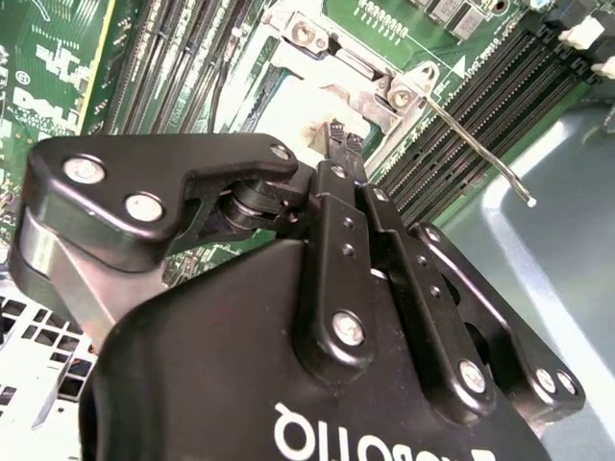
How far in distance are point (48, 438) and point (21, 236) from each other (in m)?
0.155

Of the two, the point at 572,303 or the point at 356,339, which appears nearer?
the point at 356,339

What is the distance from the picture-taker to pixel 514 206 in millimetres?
172

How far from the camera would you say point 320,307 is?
0.069m

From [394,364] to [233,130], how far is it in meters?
0.123

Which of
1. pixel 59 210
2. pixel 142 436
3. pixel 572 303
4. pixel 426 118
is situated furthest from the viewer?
pixel 426 118

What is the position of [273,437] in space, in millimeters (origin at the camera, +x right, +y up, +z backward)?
(-5, -30, -54)

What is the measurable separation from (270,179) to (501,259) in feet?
0.366

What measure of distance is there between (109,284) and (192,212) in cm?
3.6

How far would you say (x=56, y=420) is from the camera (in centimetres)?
17.6

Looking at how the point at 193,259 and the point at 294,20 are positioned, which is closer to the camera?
the point at 294,20

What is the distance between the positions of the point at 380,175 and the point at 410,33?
62mm

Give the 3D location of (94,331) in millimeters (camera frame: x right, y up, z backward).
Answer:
(-39, -19, -69)

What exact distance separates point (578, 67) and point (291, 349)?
0.485 feet

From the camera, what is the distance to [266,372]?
0.062 metres

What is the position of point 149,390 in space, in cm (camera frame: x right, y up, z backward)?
(-2.1, -2.2, -5.2)

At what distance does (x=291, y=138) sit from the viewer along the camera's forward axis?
16.3 centimetres

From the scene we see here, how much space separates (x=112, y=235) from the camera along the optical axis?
0.223ft

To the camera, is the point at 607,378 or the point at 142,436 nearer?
the point at 142,436

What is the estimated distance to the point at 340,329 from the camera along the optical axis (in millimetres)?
68

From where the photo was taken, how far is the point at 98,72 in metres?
0.122

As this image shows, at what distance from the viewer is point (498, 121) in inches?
6.43

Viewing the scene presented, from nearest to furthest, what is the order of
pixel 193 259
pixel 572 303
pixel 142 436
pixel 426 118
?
pixel 142 436
pixel 572 303
pixel 426 118
pixel 193 259
